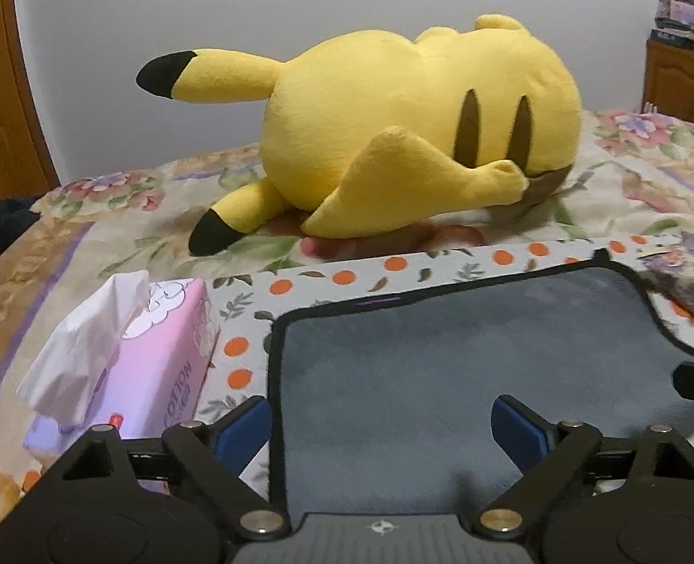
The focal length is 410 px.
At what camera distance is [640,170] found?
0.542 meters

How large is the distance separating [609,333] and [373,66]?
0.333m

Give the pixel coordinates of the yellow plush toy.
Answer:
(413, 132)

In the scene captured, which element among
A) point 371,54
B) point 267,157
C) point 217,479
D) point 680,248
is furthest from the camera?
point 267,157

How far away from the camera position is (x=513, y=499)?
0.202ft

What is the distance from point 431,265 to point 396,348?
116 millimetres

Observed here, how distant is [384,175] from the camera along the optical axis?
1.103ft

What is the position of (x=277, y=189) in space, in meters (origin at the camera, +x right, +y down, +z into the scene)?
(-0.087, -0.114, 0.488)

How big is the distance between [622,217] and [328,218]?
0.371 metres

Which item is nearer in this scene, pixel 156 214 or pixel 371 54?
pixel 371 54

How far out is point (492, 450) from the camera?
189 millimetres

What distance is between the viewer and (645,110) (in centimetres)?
127.8

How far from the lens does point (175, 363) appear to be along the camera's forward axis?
234mm

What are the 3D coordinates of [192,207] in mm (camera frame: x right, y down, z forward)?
(-234, -114, 576)

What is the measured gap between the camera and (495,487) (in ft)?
0.559

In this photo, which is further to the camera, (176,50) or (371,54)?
(176,50)

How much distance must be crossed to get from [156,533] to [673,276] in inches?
15.46

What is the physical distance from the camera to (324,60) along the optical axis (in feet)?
1.258
